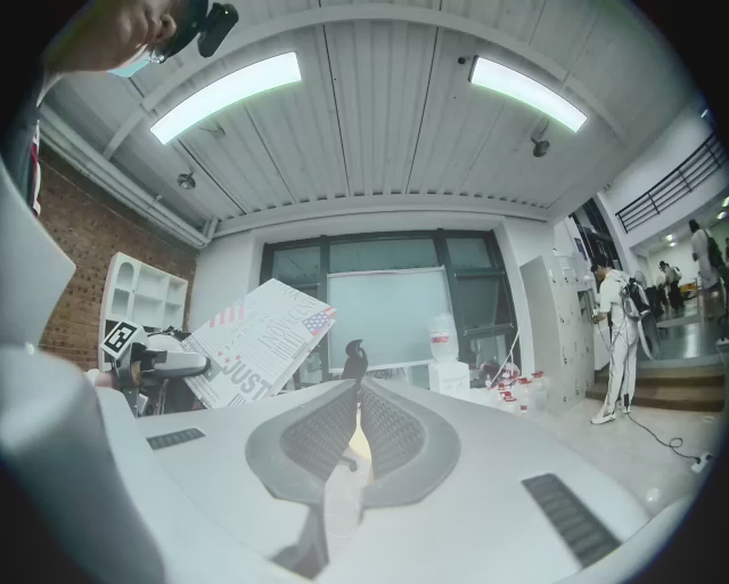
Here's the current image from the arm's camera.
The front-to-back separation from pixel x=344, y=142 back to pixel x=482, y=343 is 3.0 feet.
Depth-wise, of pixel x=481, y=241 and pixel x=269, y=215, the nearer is pixel x=269, y=215.
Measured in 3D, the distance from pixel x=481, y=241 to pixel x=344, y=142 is 7.9 feet.
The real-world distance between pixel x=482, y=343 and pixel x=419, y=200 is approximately 7.3 feet.
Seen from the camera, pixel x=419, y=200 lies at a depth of 6.6 feet.
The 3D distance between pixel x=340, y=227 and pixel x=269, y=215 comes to 3.2 feet.
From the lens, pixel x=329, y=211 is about 6.7 feet away.
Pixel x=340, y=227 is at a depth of 7.2 feet.
